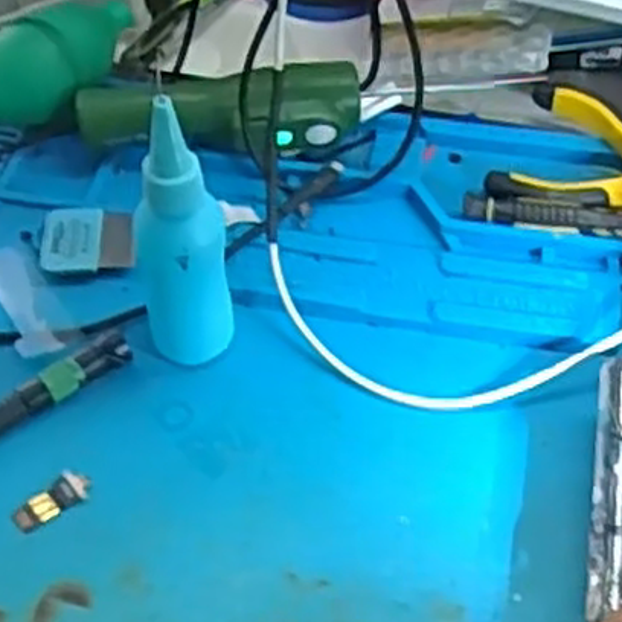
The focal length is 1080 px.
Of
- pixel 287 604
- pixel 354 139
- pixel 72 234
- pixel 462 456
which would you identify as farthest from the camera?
pixel 354 139

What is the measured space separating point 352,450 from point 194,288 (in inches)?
3.53

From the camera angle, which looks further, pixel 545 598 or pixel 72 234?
pixel 72 234

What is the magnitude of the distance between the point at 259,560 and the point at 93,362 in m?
0.110

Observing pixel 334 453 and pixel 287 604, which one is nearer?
pixel 287 604

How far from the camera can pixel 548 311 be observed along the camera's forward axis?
0.471 metres

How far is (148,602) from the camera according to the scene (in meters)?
0.388

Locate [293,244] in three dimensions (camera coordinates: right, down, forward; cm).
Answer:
(-0.8, -3.0, 49.8)

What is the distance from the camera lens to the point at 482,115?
58.0 centimetres

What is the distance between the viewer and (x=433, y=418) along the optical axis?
0.439 meters

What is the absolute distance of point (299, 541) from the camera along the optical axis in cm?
40.1

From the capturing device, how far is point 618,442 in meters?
0.399

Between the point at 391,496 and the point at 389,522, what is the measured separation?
0.011m

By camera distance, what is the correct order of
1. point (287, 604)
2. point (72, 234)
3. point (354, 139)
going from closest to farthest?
point (287, 604) → point (72, 234) → point (354, 139)

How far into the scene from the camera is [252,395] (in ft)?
1.469

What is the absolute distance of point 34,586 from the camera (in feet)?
1.275

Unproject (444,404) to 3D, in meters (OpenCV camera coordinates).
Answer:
(0.055, 0.038, 0.443)

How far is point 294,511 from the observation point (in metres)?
0.410

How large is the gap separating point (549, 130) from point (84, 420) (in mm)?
289

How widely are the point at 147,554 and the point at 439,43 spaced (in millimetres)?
292

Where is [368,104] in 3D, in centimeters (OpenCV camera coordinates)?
(2.9, -10.7, 55.9)

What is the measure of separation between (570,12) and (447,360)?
0.196 metres

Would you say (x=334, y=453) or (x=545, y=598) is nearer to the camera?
(x=545, y=598)
